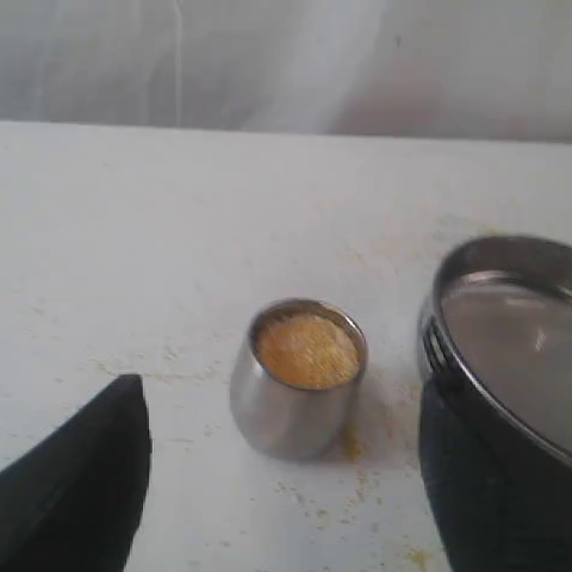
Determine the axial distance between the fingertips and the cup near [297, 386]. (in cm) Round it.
That'd be 15 centimetres.
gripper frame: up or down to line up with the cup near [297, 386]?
It's down in the gripper's frame.
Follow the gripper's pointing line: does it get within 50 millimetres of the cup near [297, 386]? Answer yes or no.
No
